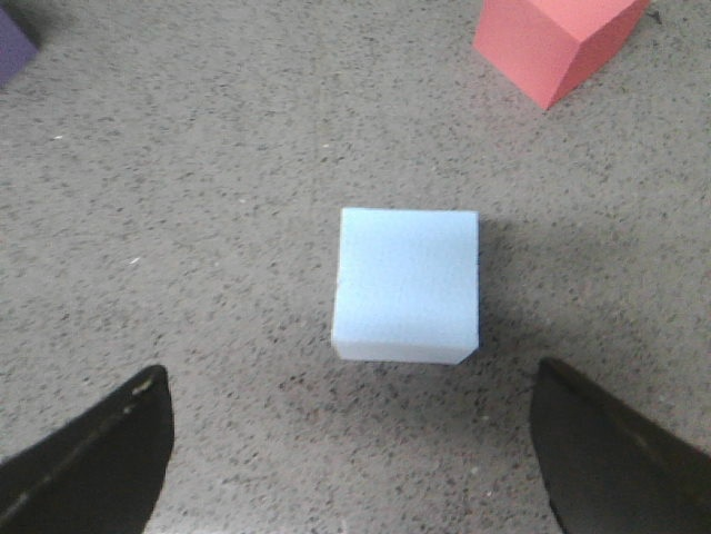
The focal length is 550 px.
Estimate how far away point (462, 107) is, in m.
0.325
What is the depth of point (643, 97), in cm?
32.2
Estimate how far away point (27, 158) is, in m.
0.325
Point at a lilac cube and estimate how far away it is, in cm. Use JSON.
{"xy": [18, 50], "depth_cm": 33.7}
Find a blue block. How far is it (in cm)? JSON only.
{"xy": [408, 264], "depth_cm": 23.4}
